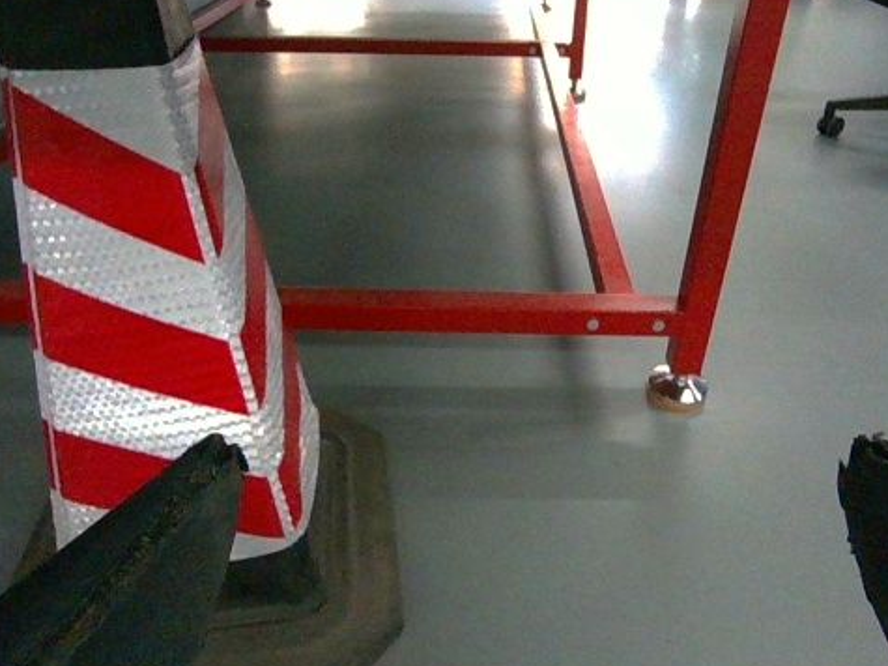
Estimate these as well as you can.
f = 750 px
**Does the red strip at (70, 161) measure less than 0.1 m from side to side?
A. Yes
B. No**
A

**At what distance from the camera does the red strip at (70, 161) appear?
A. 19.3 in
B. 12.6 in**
A

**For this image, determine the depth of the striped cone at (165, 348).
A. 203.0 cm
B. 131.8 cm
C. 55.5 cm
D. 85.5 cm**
C

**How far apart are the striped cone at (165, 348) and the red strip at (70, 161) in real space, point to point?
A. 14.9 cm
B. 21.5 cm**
A

